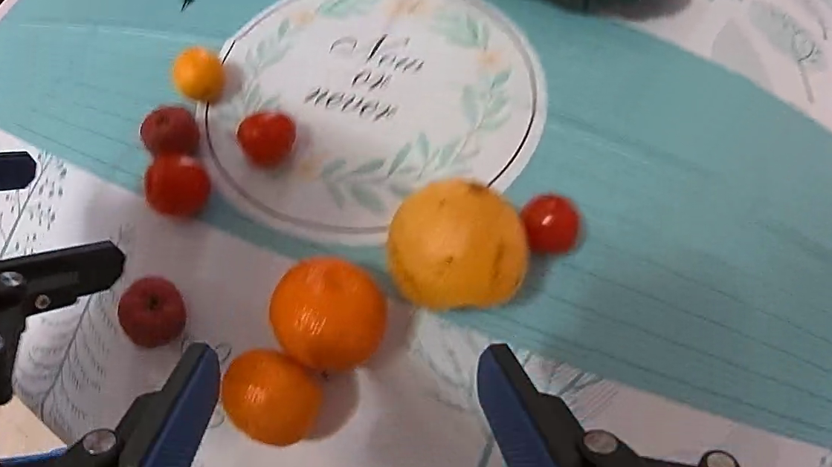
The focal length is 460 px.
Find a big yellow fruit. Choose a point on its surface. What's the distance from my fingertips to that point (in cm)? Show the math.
Where the fingertips would meet: pixel (352, 355), depth ≈ 12.9 cm
Big yellow fruit: pixel (456, 243), depth ≈ 15.0 cm
Forward = object depth − fingertip depth = 15.0 − 12.9 = 2.1 cm
Right of the fingertips ≈ 3.5 cm
Down from the fingertips ≈ -3.2 cm
Total distance = √(forward² + right² + down²) = √(2.1² + 3.5² + (-3.2)²) = 5.2 cm
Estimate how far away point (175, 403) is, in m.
0.084
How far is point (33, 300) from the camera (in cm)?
10.9
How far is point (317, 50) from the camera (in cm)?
26.2
